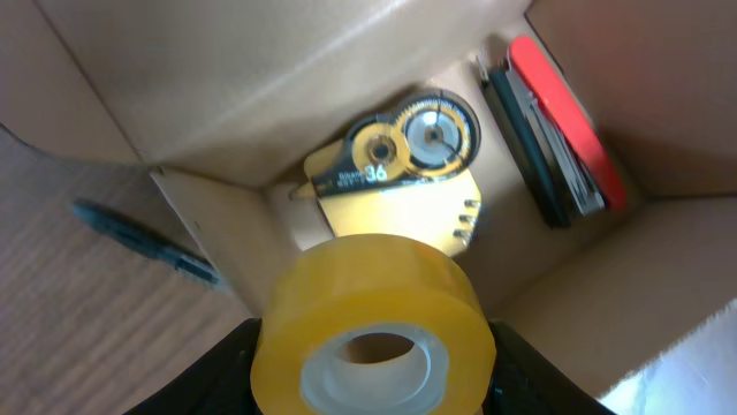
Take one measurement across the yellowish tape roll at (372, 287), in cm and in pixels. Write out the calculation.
Real span ≈ 4.5 cm
Edges: (263, 324), (486, 324)
Span in pixels = 486 - 263 = 223 px
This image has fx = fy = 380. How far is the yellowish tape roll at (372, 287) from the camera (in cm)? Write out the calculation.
Distance = focal length · real span / span in pixels = 380 · 4.5 / 223 = 7.7 cm
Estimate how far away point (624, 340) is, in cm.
12.4
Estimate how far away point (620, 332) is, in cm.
12.9
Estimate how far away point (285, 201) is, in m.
0.21
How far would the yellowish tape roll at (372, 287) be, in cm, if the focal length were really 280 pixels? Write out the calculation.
Distance = focal length · real span / span in pixels = 280 · 4.5 / 223 = 5.7 cm
